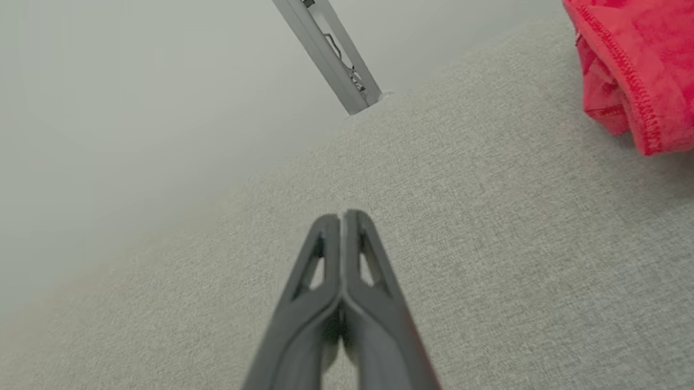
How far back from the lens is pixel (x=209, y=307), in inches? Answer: I'd estimate 13.4 in.
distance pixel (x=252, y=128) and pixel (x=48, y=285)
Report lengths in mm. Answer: roughly 611 mm
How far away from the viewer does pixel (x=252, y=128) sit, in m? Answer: That's 0.810 m.
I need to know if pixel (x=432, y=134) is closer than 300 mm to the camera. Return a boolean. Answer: false
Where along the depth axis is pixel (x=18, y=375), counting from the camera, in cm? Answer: It's 44.3 cm away.
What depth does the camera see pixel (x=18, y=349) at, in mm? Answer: 503 mm or so.
